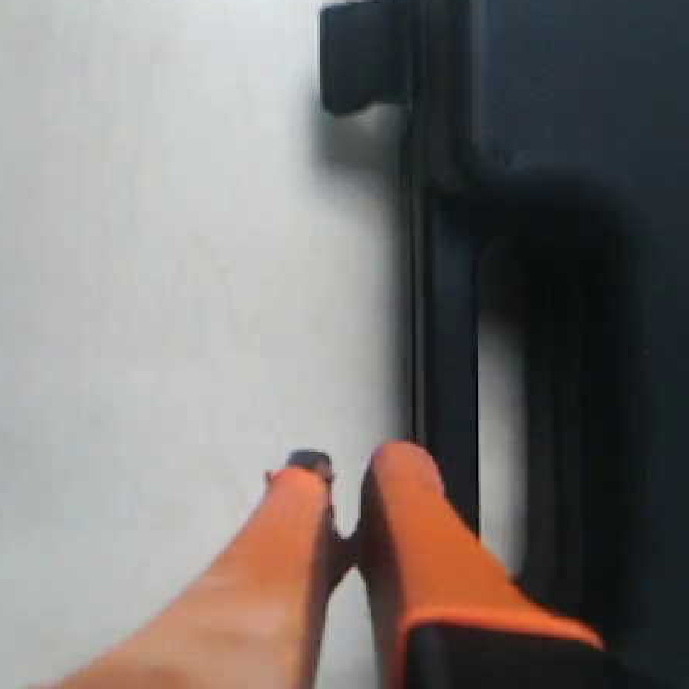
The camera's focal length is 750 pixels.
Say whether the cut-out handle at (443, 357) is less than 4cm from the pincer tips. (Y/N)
N.

